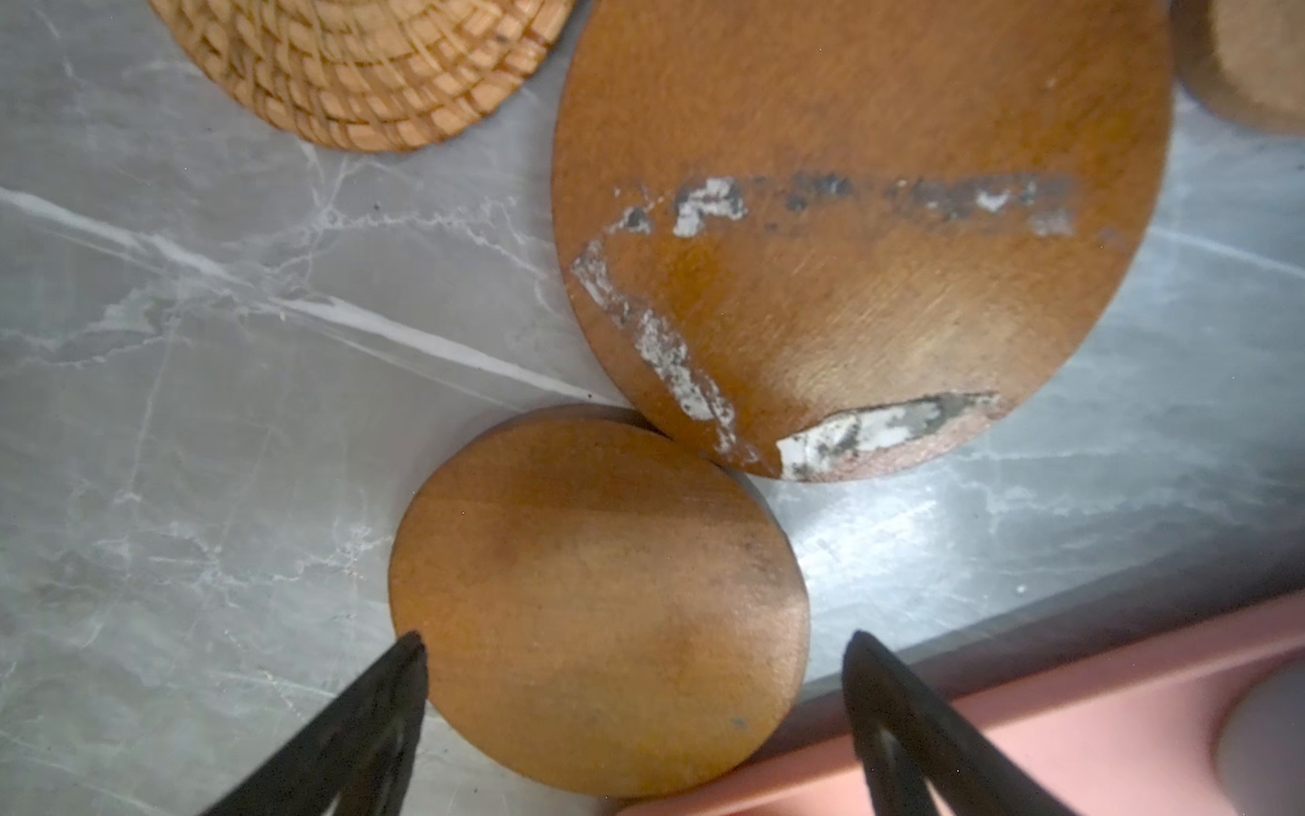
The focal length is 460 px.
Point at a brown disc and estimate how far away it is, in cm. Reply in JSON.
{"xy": [854, 188], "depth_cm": 8.6}
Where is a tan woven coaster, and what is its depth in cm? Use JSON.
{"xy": [364, 75], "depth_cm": 9.5}
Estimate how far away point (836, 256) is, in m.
0.09
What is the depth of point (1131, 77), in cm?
7.6
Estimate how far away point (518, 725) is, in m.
0.13
